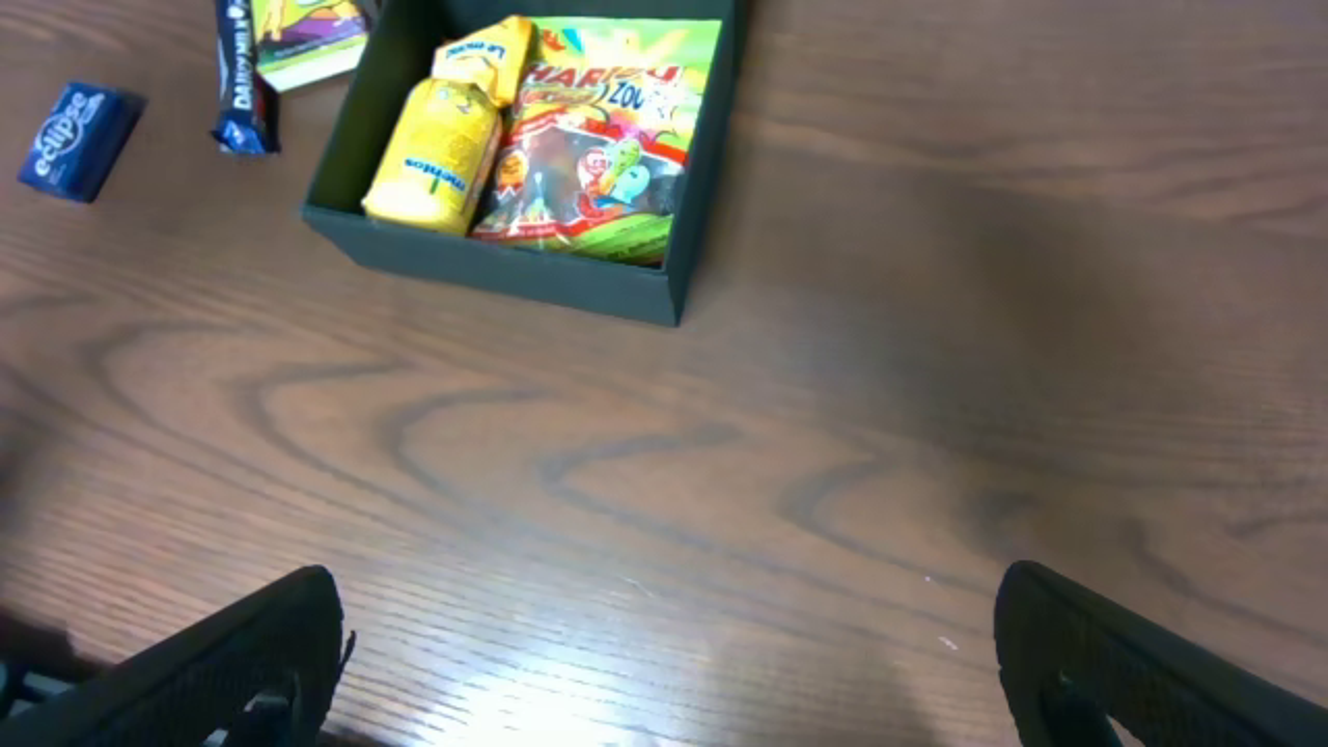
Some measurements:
closer to camera (the container at [501, 266] vs the blue packet at [81, 137]): The container.
the blue packet at [81, 137] length estimate: 8.0 centimeters.
